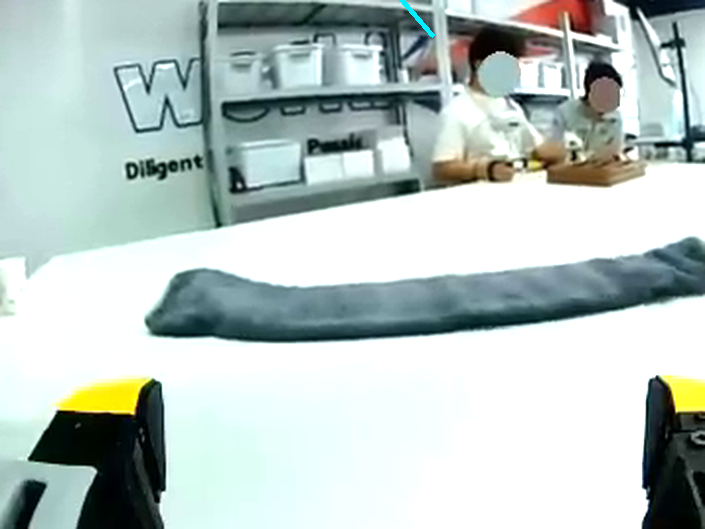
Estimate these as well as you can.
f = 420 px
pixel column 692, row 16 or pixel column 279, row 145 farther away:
pixel column 692, row 16
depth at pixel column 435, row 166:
1.64 m
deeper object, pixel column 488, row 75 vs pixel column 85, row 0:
pixel column 85, row 0
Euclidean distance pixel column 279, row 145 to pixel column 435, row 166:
1.14 m
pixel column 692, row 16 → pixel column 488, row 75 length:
5.31 m
